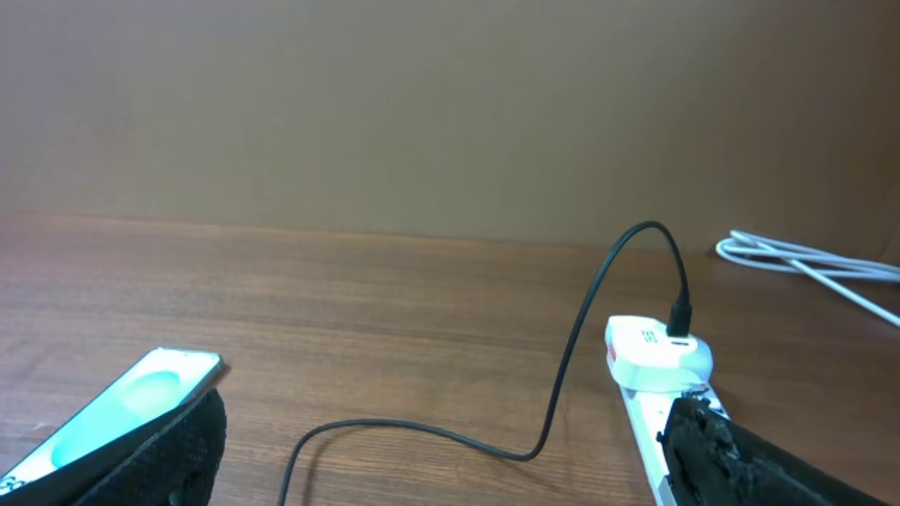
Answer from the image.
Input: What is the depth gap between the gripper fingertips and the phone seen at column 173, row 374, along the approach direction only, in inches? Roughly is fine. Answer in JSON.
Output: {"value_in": 9}
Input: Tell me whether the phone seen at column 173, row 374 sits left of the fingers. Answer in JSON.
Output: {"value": true}
